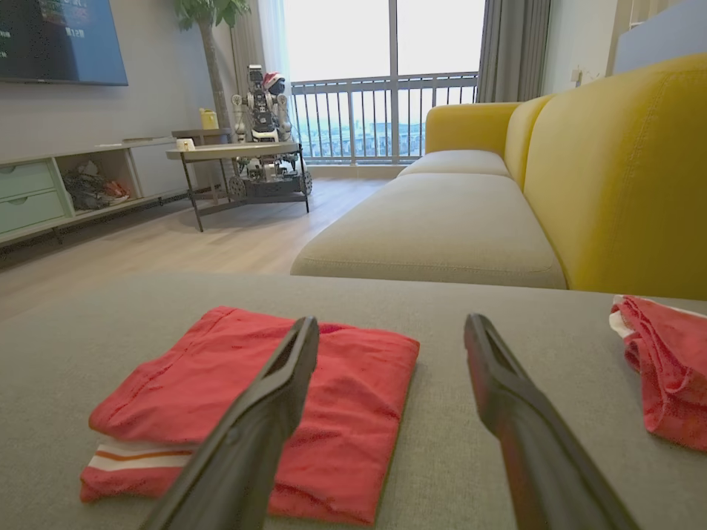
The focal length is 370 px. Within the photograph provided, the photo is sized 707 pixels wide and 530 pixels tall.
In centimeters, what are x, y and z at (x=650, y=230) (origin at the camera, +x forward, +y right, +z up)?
(51.9, 45.1, 5.4)

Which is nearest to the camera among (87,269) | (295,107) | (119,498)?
(119,498)

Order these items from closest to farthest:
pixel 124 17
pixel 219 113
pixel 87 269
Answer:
pixel 87 269 < pixel 124 17 < pixel 219 113

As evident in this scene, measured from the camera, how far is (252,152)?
2321 millimetres

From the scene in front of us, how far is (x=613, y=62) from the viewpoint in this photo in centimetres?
149.7

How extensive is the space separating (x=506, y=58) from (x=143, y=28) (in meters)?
2.96

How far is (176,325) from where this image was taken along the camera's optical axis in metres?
0.43

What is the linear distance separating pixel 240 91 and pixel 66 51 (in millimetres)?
1829

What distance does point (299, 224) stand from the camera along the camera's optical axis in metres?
2.35

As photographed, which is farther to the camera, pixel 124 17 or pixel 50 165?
pixel 124 17

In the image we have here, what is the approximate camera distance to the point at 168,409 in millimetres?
251

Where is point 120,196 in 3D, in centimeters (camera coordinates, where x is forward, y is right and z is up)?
(255.9, -152.7, 44.4)

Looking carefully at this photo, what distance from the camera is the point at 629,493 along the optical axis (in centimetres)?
19.4

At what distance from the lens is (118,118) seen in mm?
2787

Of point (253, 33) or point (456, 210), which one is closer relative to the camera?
point (456, 210)

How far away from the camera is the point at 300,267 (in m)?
0.78

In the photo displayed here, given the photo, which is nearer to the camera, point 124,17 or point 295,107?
point 124,17

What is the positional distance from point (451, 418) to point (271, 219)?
2.39m

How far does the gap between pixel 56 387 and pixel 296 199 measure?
2.56m

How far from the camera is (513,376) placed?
7.8 centimetres

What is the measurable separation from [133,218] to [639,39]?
3043 millimetres

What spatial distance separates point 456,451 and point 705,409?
16.8 cm

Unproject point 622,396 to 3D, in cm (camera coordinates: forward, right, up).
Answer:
(26.1, 21.2, -10.3)
